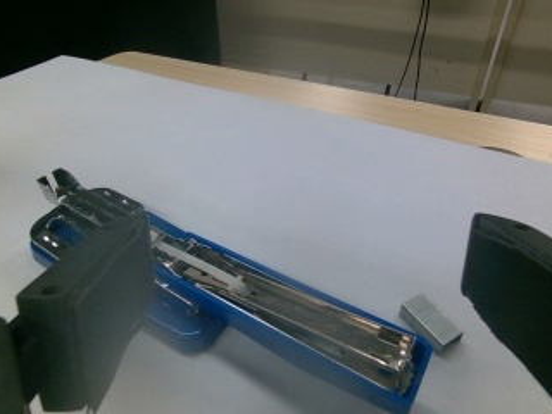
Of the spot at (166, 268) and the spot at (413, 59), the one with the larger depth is the spot at (413, 59).
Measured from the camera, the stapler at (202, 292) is 15.0 centimetres away.
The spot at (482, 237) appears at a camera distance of 8.4 centimetres.
